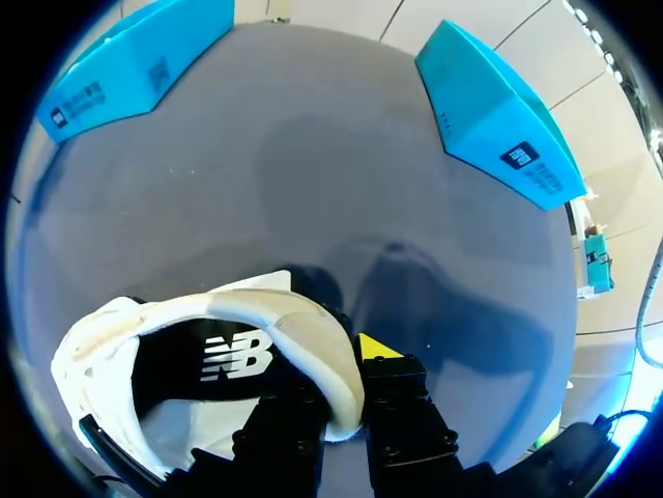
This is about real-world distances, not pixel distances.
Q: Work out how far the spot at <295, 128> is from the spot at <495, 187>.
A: ~31.4cm.
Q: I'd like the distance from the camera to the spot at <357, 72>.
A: ~25.1cm.
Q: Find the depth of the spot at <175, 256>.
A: ~14.4cm.
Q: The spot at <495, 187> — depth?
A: ~28.7cm.
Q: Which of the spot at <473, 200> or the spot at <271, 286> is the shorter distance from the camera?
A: The spot at <271, 286>.
